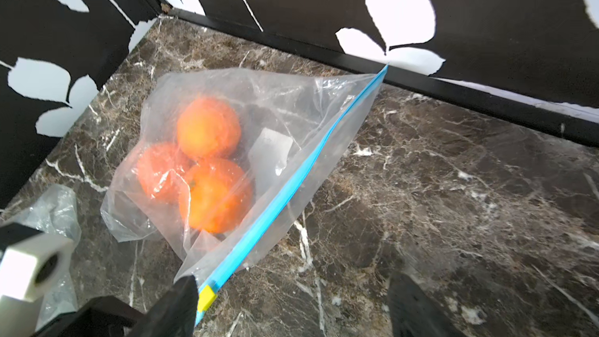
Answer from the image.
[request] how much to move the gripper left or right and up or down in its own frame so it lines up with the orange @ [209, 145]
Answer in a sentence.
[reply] The alignment correction needed for the orange @ [209, 145] in the end effector's frame is 10.0 cm left and 6.8 cm down.
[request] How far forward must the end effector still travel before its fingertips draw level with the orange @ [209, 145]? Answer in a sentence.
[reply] In the pointing direction, the distance still to close between the jaws and the orange @ [209, 145] is 22.5 cm.
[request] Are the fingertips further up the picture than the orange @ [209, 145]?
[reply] No.
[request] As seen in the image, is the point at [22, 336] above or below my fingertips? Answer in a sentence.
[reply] In the image, the point at [22, 336] is below the fingertips.
